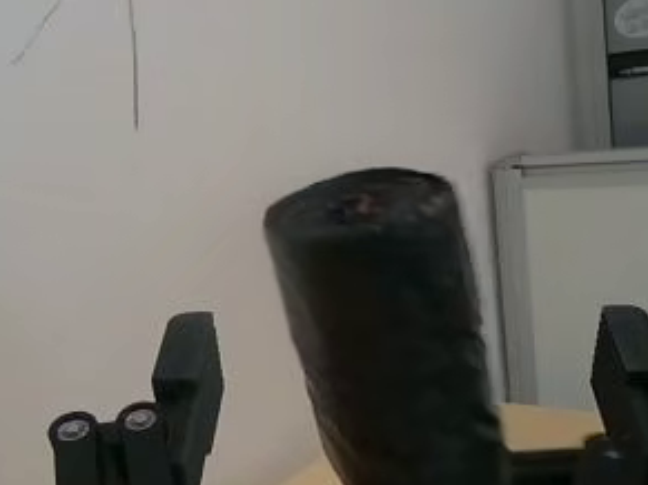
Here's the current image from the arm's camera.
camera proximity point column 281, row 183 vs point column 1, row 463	point column 1, row 463
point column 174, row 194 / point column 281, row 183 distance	9.5 centimeters
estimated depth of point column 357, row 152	64.7 centimeters
